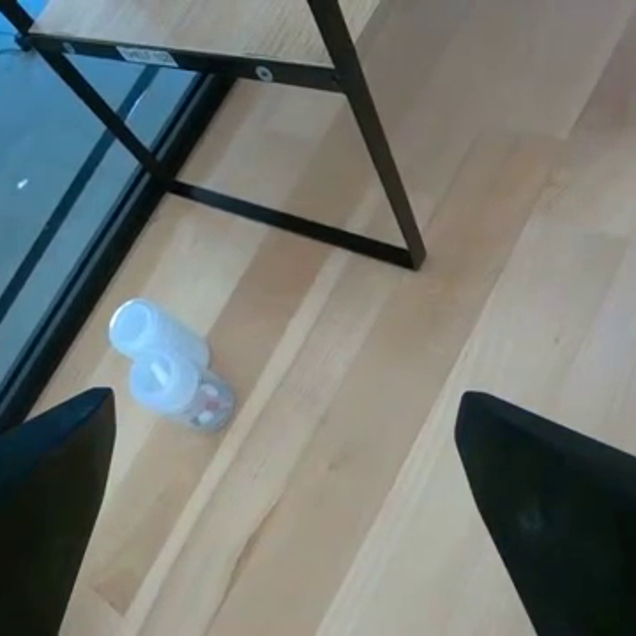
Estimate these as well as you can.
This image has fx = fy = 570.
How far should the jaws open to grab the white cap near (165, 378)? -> 3.7 cm
